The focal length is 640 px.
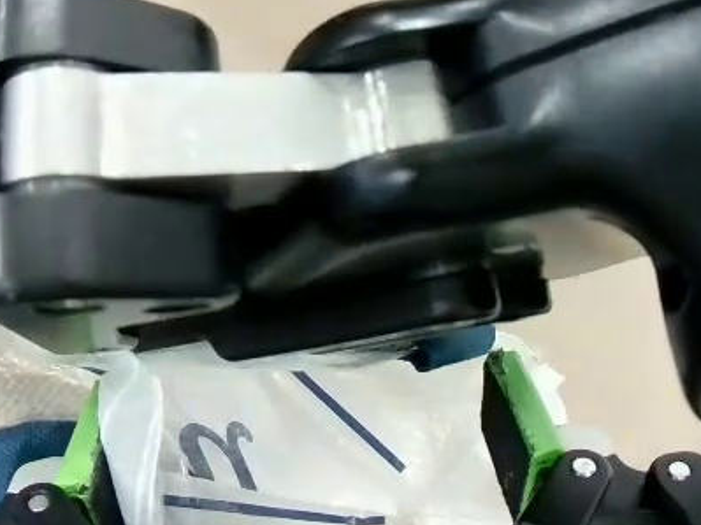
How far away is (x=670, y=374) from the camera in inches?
21.27

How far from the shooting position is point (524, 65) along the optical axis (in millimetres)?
66

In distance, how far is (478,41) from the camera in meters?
0.069

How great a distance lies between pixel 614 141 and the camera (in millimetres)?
62

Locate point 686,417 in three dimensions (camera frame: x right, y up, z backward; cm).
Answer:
(32.1, -15.2, -54.2)

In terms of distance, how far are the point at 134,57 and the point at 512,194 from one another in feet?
0.152

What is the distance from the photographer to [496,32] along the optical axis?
0.068 meters

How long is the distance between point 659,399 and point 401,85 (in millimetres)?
552

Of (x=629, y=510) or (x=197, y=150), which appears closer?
(x=197, y=150)

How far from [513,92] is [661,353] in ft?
1.818

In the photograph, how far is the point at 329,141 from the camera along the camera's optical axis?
7.0 cm

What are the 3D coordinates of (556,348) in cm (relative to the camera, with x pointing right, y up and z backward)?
(16.0, -6.9, -47.9)

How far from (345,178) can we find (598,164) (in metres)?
0.027

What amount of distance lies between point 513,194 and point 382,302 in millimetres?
27

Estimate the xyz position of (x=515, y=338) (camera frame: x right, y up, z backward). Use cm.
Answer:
(12.3, -5.7, -46.2)

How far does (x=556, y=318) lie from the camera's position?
486 mm

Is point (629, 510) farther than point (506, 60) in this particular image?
Yes

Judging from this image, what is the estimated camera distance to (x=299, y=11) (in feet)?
1.445

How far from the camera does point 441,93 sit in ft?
0.238
